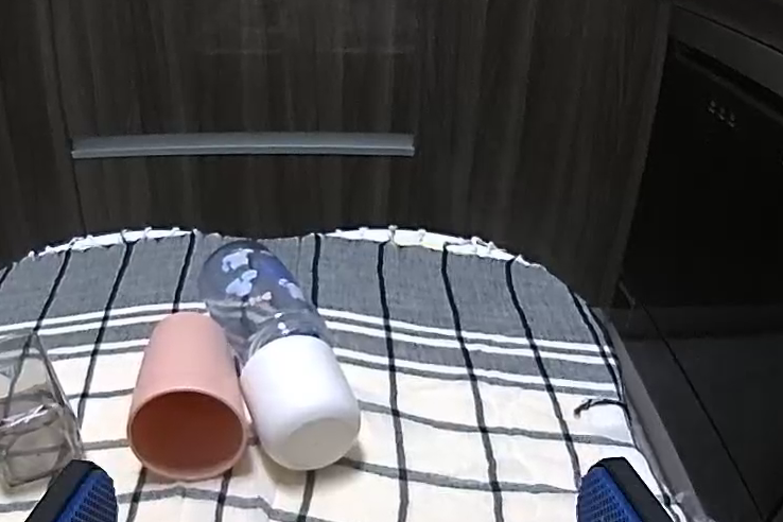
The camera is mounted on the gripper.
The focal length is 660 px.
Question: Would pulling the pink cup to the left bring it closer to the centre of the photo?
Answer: no

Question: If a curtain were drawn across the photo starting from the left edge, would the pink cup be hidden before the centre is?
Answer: yes

